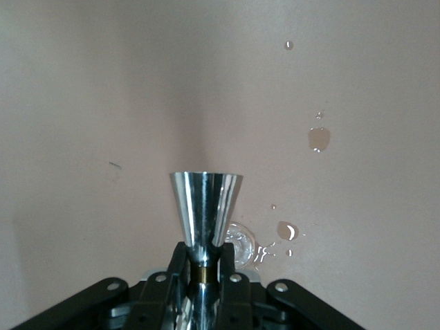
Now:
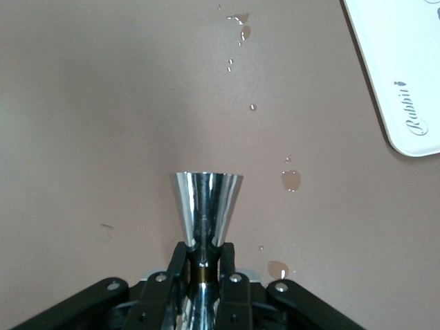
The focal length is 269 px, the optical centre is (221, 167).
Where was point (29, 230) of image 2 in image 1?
[38, 159]
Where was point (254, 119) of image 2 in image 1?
[287, 60]
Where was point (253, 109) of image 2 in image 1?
[288, 48]
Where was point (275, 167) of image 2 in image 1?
[303, 121]
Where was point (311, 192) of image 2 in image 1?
[339, 155]
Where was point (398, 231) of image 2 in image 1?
[428, 209]
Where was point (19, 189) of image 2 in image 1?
[25, 115]
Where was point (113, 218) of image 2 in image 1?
[121, 157]
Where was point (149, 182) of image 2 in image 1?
[160, 123]
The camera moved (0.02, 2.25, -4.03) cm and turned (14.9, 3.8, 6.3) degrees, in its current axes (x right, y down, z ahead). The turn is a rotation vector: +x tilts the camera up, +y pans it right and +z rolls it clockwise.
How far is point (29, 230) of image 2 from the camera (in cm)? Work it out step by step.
In image 1: (38, 159)
Lens distortion: small
Without the rotation = (38, 159) rotated by (-14.9, -3.8, -6.3) degrees = (7, 255)
Disparity in y = 255 - 230 = 25 px
Pixels from centre = 255 - 167 = 88 px
Depth = (focal length * move down - pixels from centre * move ahead) / disparity = (269 * 2.25 - 88 * (-4.03)) / 25 = (605.25 - (-354.64)) / 25 = 959.89 / 25 = 38.4 cm
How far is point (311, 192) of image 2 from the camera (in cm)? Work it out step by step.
In image 1: (339, 155)
Lens distortion: small
Without the rotation = (339, 155) rotated by (-14.9, -3.8, -6.3) degrees = (322, 213)
Disparity in y = 213 - 192 = 21 px
Pixels from centre = 213 - 167 = 46 px
Depth = (focal length * move down - pixels from centre * move ahead) / disparity = (269 * 2.25 - 46 * (-4.03)) / 21 = (605.25 - (-185.38)) / 21 = 790.63 / 21 = 37.6 cm
